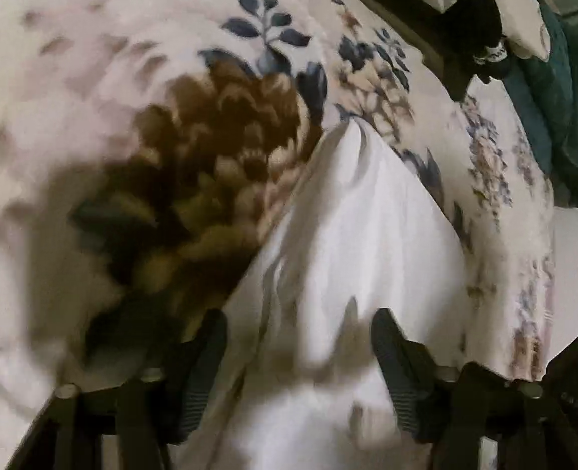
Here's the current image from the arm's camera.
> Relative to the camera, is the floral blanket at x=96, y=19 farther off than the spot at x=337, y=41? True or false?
false
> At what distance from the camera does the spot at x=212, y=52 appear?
Around 15.9 cm.
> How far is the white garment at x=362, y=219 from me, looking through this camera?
Maybe 16.4 cm.
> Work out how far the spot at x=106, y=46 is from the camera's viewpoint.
That's 12.2 cm.
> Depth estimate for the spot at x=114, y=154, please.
Close to 12.5 cm.
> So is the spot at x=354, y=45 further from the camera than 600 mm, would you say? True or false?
false
